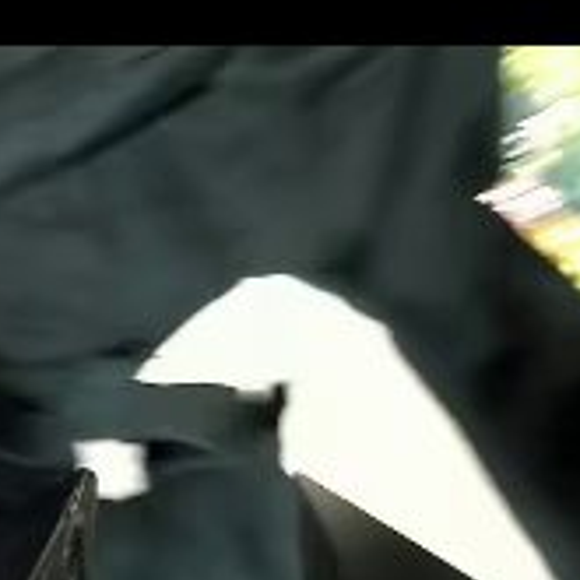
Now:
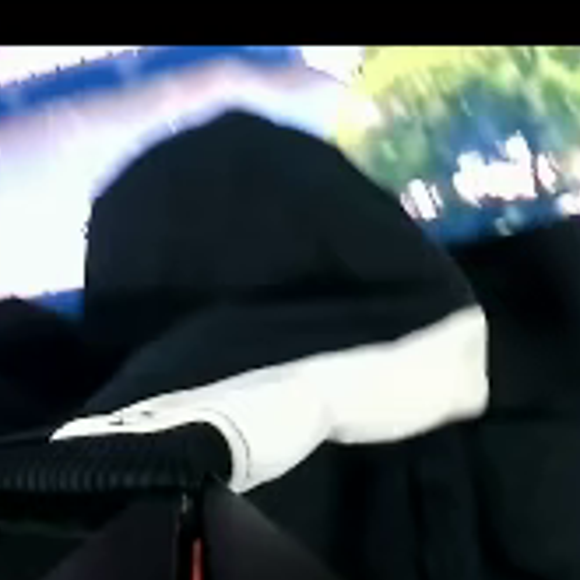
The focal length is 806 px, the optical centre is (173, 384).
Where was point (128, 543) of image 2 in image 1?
on the gripper
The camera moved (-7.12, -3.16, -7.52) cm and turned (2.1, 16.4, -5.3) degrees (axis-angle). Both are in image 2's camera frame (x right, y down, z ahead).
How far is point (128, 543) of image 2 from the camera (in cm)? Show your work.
In image 1: it moves with the camera, so can't triangulate
Estimated depth: about 12.9 cm
